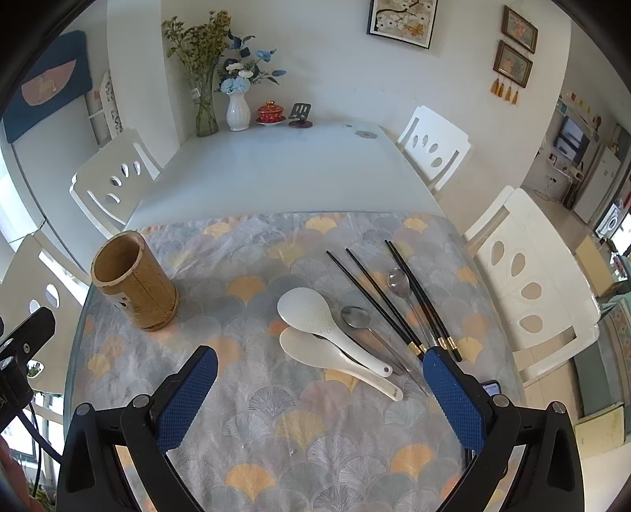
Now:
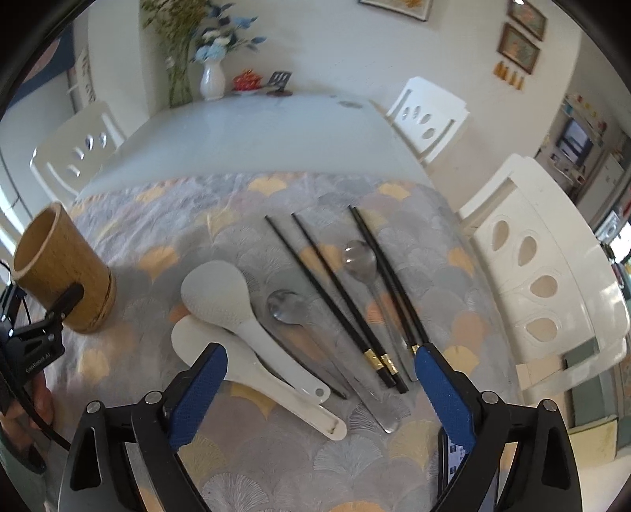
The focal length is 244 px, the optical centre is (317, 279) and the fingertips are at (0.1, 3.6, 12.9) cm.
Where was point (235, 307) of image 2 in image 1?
[323, 320]
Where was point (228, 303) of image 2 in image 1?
[317, 317]
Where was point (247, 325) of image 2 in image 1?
[332, 331]
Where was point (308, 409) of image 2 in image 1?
[379, 381]
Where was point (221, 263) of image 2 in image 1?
[305, 289]
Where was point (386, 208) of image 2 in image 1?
[411, 239]
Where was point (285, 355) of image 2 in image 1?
[360, 348]
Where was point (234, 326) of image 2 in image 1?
[323, 332]
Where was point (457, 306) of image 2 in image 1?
[466, 309]
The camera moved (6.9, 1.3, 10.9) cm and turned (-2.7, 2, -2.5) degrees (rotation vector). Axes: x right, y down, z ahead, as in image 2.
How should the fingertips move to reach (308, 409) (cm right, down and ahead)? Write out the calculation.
In image 1: (379, 381)
Lens distortion: too large to triangulate
Estimated depth ~ 17.4 cm
Right of the camera ~ -0.6 cm
Down from the camera ~ 10.3 cm
From the fingertips = (right, down, depth) - fingertips = (-0.6, 10.3, 17.4) - (0.1, 3.6, 12.9) = (-0.7, 6.7, 4.5) cm
Is that point where the fingertips would close? no
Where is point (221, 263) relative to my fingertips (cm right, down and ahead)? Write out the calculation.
In image 1: (305, 289)
Lens distortion: too large to triangulate
Estimated depth ~ 23.8 cm
Right of the camera ~ -9.9 cm
Down from the camera ~ -1.7 cm
From the fingertips = (right, down, depth) - fingertips = (-9.9, -1.7, 23.8) - (0.1, 3.6, 12.9) = (-10.0, -5.3, 10.9) cm
Is that point where the fingertips would close? no
